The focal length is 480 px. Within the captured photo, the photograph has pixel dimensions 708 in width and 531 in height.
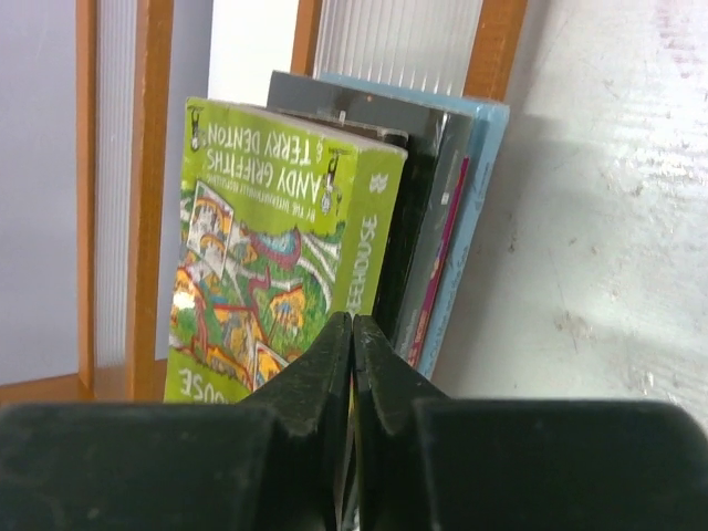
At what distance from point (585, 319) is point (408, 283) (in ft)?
0.263

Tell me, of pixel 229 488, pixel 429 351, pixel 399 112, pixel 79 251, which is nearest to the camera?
pixel 229 488

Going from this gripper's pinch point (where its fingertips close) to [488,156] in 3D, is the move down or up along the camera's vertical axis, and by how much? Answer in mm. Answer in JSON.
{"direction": "up", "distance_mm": 65}

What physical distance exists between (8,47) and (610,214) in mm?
558

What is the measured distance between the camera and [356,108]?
0.722 feet

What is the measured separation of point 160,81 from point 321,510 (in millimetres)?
161

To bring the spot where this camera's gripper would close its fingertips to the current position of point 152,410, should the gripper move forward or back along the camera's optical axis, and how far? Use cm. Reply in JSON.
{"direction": "back", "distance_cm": 11.6}

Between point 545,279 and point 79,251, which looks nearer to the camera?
point 545,279

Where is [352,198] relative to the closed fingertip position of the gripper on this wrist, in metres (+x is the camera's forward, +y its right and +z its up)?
(0.017, 0.001, 0.041)

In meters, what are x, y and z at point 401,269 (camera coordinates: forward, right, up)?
(0.203, 0.020, -0.002)

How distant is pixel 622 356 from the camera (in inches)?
7.78

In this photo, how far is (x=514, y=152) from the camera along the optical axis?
233mm

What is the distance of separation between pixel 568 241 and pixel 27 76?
538mm

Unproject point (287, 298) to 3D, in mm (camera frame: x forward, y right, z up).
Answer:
(201, -28, -14)

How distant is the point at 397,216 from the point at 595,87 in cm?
10.0

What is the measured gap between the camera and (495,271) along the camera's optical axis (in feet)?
0.809

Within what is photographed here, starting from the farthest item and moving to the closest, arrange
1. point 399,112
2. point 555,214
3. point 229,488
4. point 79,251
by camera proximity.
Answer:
point 79,251, point 555,214, point 399,112, point 229,488

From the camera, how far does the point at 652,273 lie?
0.612ft

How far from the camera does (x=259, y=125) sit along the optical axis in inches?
8.06

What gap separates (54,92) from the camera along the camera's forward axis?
502 millimetres

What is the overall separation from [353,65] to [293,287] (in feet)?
0.597

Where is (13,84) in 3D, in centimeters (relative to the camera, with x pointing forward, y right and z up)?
(48.2, -34.2, 18.2)

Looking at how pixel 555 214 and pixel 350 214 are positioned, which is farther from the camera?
pixel 555 214

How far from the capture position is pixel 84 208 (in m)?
0.288

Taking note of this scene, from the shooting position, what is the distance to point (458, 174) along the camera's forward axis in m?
0.194

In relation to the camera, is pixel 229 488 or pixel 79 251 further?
pixel 79 251

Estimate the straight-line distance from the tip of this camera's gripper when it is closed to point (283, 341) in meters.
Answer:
0.065
